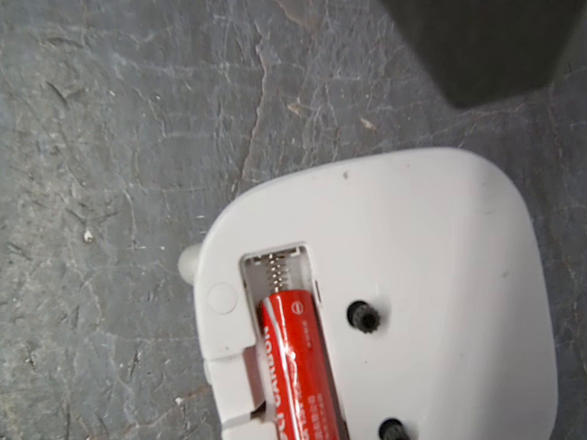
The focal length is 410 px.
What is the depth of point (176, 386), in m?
0.134
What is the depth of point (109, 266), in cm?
12.9
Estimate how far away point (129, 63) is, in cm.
12.6
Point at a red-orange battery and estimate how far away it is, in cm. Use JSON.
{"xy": [306, 434], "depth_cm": 10.0}
